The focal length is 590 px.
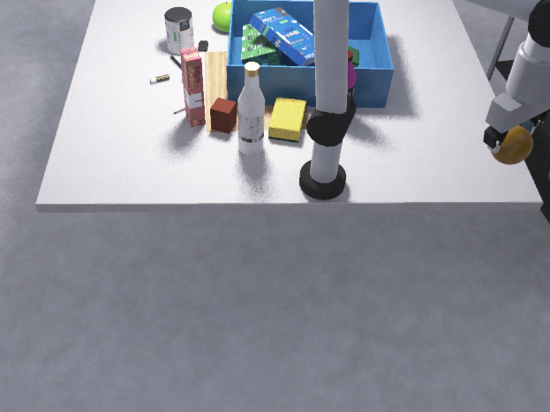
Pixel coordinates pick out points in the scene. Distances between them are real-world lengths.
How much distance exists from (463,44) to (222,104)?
764mm

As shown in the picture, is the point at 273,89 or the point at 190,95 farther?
the point at 273,89

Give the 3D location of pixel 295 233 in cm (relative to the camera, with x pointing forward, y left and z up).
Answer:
(203.5, -6.9, -9.4)

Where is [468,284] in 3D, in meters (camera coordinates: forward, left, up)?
(1.932, -0.620, -0.252)

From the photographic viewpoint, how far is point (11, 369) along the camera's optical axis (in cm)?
167.4

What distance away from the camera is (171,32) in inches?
61.60

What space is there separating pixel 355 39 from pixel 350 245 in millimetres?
690

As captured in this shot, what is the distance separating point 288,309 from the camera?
6.044ft

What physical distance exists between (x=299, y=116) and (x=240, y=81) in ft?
0.562

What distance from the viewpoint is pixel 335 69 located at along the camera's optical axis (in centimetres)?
106.2

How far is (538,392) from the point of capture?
1709 mm

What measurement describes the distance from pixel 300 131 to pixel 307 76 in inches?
5.31

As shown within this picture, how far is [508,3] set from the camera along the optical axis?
0.861 metres

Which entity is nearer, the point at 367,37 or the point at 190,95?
the point at 190,95

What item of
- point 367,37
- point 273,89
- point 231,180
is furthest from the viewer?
point 367,37

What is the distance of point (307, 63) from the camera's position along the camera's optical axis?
1.485 m

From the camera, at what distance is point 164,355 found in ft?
5.658
